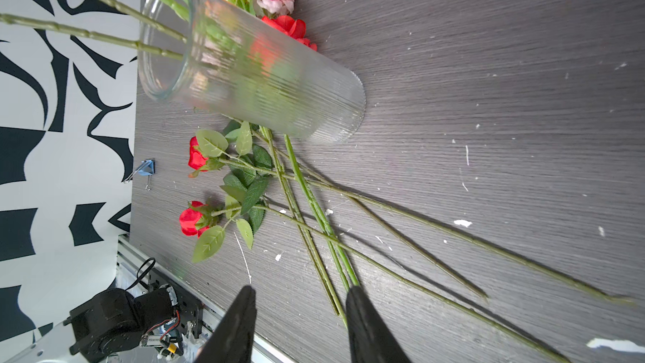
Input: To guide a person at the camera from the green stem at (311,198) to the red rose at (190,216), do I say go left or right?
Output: left
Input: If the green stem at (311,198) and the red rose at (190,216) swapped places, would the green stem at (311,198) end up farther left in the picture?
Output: yes
